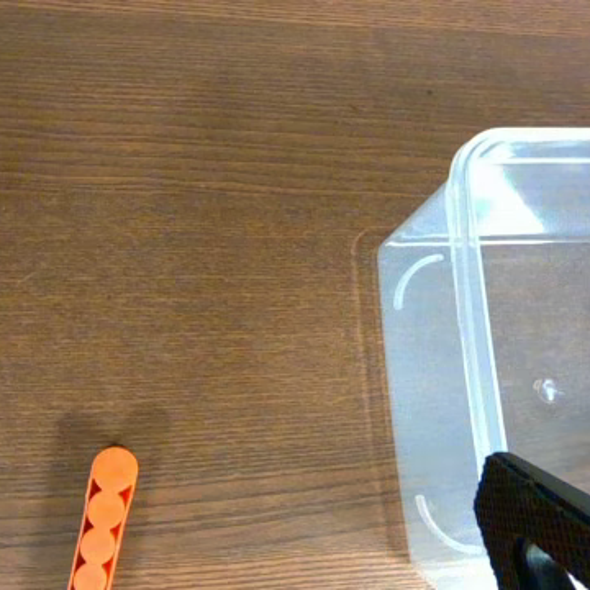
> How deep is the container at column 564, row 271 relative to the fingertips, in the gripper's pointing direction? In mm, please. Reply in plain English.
Around 194 mm forward.
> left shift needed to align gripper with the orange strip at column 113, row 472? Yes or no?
yes
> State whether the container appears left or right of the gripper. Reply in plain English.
Right, no doubt.
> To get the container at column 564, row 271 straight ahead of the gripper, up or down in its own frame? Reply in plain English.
It's down.
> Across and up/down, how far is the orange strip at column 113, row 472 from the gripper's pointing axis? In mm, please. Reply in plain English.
Shift 47 mm left and 90 mm down.
